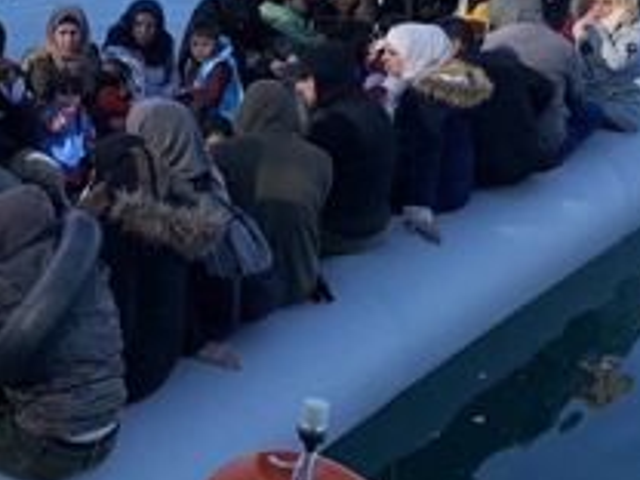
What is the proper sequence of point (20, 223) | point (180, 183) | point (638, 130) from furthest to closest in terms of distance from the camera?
1. point (638, 130)
2. point (180, 183)
3. point (20, 223)

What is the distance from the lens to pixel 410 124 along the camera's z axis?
7491mm

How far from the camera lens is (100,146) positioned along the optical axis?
17.7 ft

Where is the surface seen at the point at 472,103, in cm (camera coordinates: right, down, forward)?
(75, -68, 764)

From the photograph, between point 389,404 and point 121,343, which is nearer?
point 121,343

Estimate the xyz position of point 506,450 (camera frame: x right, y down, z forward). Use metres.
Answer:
(0.84, 0.96, 7.07)

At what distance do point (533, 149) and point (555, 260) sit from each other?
61cm

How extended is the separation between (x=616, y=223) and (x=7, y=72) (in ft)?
11.9

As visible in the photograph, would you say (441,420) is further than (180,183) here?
Yes

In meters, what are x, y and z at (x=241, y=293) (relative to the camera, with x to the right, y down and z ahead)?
(-0.33, 0.22, 6.28)

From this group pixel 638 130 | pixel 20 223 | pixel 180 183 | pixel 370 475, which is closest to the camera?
pixel 20 223

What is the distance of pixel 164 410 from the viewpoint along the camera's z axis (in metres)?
5.71

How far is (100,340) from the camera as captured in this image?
4865 mm

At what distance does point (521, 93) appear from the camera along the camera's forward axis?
814 cm

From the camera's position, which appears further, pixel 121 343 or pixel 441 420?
pixel 441 420

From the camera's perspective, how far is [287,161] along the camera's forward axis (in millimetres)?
6418

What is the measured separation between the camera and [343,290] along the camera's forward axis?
271 inches

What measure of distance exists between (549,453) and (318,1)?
14.2 ft

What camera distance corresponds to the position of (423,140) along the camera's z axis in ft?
24.7

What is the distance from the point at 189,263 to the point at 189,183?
0.33 meters

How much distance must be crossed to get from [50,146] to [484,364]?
2.53m

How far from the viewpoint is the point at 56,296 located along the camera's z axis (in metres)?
4.60

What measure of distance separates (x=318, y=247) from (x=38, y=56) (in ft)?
7.89
